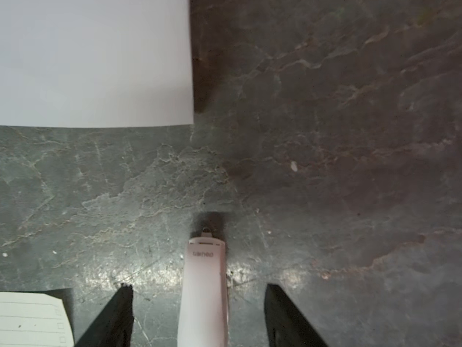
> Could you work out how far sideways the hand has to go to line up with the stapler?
4 millimetres right
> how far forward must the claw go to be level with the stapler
20 millimetres
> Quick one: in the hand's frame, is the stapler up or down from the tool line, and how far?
33 millimetres down
